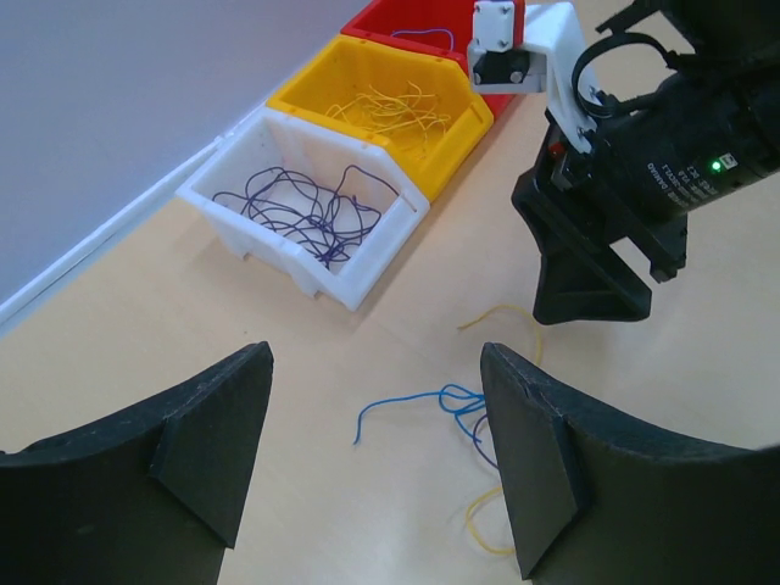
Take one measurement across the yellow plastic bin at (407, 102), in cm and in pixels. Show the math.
True span ≈ 18.2 cm
Edge pixels: (316, 57), (472, 148)
Apparent span = √((472 − 316)² + (148 − 57)²) = 181 px
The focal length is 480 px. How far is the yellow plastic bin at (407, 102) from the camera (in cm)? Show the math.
Distance = focal length × true span ÷ apparent span = 480 × 18.2 ÷ 181 = 48.3 cm
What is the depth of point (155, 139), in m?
0.51
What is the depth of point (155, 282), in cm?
46.2
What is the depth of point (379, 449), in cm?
35.1
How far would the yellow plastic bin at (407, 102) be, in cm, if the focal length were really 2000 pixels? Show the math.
Distance = focal length × true span ÷ apparent span = 2000 × 18.2 ÷ 181 = 201.1 cm
